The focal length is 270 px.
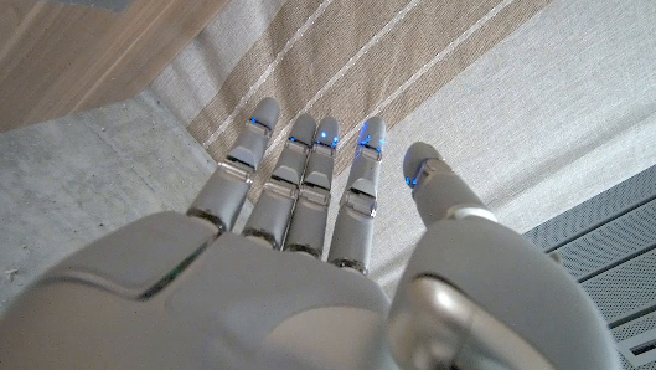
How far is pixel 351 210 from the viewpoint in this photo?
0.389 feet

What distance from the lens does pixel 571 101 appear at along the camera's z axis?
58.7cm

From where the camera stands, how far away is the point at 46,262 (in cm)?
30.7

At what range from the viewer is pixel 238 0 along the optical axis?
514 millimetres

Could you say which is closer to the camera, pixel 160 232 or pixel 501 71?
pixel 160 232

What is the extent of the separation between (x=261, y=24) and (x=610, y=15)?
2.144ft

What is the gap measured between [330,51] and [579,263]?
139.3 centimetres

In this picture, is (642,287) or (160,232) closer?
(160,232)

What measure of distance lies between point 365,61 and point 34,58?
480 millimetres

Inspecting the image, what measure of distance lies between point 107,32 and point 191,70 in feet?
0.79

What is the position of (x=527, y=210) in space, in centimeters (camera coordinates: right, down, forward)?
(49.3, 5.8, 69.3)

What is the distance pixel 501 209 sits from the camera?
27.20 inches

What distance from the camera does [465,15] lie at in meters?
0.52

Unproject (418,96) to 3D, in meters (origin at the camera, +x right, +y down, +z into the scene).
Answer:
(0.189, -0.171, 0.579)

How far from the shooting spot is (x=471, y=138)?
2.022 feet

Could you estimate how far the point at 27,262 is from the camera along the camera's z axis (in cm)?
29.4

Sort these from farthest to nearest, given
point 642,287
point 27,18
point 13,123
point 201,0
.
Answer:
point 642,287, point 201,0, point 13,123, point 27,18

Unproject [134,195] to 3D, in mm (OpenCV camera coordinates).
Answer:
(-318, 16, 443)

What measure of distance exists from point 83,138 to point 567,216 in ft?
5.77

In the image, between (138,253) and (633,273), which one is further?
(633,273)

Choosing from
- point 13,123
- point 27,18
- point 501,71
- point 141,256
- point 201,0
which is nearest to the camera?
point 141,256

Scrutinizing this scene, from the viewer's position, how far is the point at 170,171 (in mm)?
533

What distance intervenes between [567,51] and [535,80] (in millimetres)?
67
